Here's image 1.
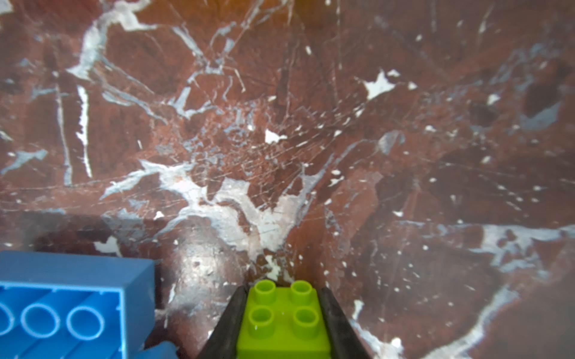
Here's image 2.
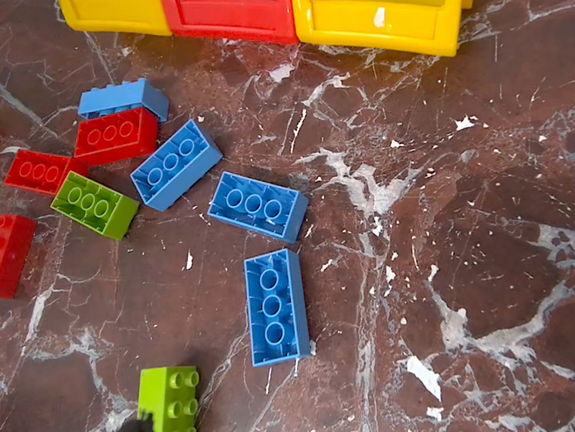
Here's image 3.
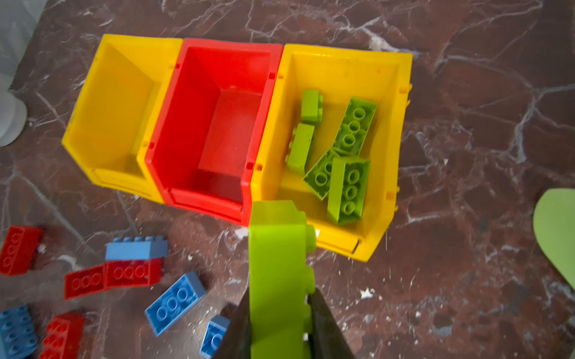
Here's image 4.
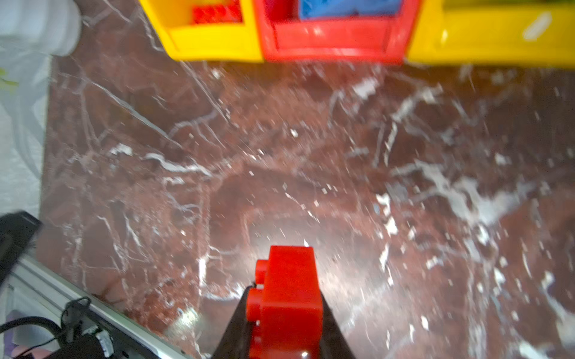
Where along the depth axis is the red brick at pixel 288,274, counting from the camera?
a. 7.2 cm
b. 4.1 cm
a
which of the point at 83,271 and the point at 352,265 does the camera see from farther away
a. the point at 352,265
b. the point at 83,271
b
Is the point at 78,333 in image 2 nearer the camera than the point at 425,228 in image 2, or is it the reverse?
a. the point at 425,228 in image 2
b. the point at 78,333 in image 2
a
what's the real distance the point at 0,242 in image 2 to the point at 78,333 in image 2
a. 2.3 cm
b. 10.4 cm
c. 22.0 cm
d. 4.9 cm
b
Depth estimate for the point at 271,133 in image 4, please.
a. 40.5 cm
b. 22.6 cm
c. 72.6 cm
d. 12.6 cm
b
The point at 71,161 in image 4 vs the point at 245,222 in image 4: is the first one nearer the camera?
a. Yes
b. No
b
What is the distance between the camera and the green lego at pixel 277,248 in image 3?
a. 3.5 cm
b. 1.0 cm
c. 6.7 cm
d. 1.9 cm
c
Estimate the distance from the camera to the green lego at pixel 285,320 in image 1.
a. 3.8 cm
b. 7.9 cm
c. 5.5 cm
b
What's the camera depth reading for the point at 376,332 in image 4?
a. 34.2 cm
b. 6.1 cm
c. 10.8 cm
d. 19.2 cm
d
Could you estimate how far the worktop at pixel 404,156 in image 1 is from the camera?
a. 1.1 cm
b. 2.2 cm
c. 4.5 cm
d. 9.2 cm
d
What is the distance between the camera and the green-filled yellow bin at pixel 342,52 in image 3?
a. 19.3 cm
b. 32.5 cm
a
